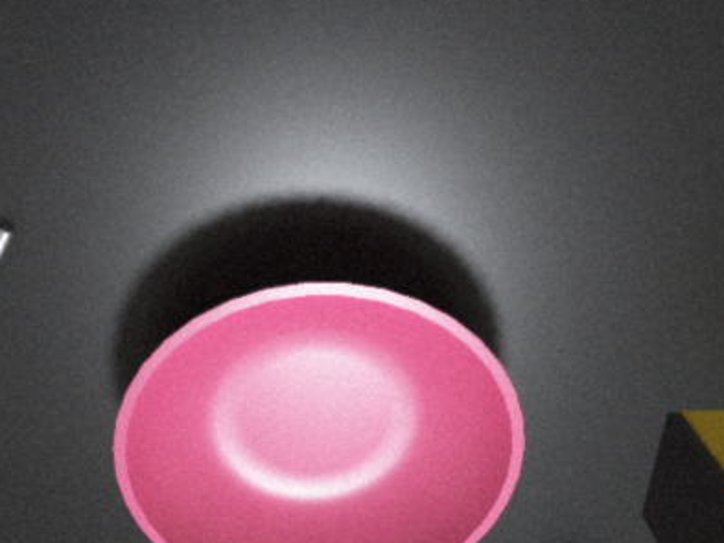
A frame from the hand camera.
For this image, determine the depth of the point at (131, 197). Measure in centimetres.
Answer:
about 20.1 cm
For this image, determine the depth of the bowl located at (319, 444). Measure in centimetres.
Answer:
about 23.8 cm
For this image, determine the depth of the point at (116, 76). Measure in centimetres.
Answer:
about 18.6 cm
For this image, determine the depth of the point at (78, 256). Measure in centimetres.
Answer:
about 20.7 cm
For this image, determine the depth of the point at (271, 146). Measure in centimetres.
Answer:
about 19.8 cm
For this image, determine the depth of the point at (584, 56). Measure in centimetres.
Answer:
about 19.7 cm
